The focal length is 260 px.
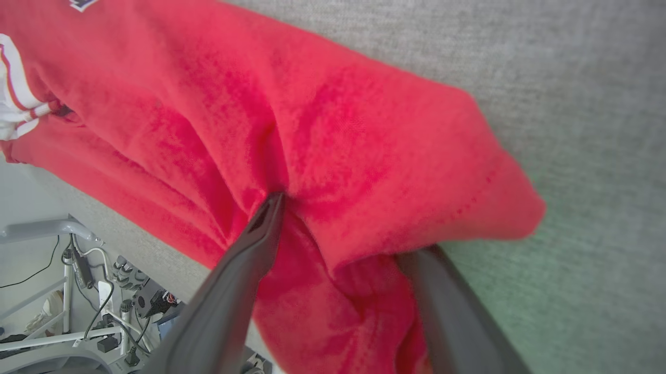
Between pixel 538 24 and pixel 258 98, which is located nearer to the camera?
pixel 538 24

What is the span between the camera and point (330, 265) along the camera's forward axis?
94 mm

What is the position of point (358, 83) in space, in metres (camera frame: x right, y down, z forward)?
(0.009, -0.033, 0.083)

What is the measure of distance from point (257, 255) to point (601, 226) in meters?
0.10

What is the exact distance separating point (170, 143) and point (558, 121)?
0.15m

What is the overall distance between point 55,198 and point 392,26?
349 millimetres

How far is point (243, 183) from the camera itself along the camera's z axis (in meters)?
0.11

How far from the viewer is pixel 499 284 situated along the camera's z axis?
0.263ft

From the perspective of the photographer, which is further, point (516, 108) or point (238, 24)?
point (238, 24)

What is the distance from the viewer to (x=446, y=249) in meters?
0.09

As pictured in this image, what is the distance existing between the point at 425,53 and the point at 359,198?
5.0cm

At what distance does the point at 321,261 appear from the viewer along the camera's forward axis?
0.10m

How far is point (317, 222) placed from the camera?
0.10 metres

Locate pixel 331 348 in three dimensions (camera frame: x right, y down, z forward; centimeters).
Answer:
(0.0, 6.8, 10.2)

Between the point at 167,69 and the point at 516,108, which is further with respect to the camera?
the point at 167,69

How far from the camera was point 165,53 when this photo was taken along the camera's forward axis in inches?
4.31

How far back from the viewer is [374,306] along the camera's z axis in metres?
0.10

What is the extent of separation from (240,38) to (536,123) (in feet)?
0.35

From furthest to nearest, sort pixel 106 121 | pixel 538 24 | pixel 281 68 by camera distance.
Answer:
pixel 106 121 → pixel 281 68 → pixel 538 24

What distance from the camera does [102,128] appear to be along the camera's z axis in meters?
0.14

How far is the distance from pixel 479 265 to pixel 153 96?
16.3cm

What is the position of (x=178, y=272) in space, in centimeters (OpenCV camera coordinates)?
(-10.1, 5.9, 16.5)

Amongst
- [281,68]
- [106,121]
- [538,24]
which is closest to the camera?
[538,24]
